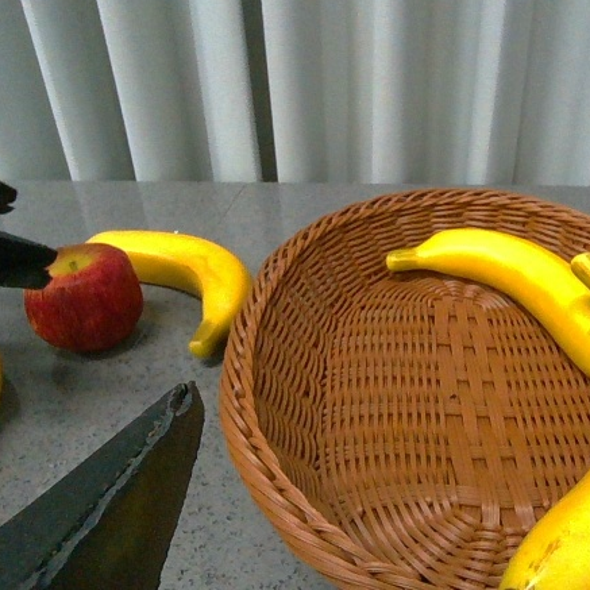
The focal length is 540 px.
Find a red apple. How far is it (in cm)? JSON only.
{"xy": [87, 309], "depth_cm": 33.4}
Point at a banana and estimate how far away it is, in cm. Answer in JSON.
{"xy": [192, 265], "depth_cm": 39.3}
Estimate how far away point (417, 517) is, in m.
0.24
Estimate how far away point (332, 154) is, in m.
0.66
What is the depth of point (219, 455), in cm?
28.5
